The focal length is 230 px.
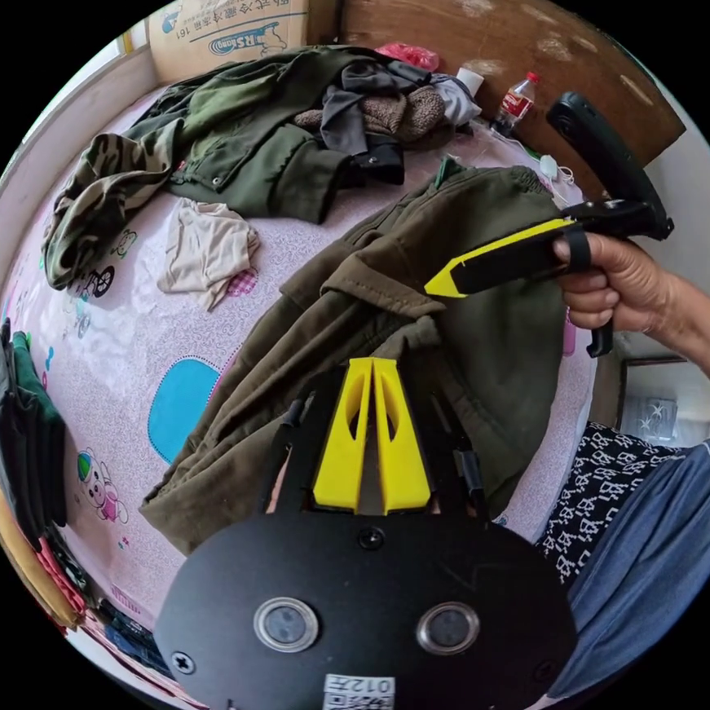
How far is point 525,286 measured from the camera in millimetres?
254

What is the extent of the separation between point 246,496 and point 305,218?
12.47 inches

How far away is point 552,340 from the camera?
22.7 centimetres

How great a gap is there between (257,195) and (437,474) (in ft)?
1.12

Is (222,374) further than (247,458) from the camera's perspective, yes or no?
Yes

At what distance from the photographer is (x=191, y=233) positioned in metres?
0.25

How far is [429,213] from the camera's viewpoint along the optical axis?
0.21 metres

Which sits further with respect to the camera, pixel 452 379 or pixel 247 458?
pixel 452 379

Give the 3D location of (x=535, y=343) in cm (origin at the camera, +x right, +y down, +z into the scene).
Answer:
(22.2, -1.7, 23.1)

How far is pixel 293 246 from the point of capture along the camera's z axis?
0.27 meters

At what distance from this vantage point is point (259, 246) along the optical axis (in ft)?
0.87

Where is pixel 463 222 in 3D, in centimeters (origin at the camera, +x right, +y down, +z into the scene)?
(13.7, -17.1, 24.7)

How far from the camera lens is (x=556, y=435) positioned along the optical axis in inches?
10.19

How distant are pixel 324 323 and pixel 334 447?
13.0 centimetres

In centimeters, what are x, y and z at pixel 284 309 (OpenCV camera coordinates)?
(-6.8, -4.4, 21.3)

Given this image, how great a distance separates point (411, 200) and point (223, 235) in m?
0.24

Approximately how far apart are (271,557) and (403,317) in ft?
0.59

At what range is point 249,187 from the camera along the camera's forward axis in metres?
0.24

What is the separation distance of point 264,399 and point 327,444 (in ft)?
0.41

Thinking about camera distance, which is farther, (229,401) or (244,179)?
(244,179)

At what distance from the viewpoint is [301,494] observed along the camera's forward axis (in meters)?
0.06
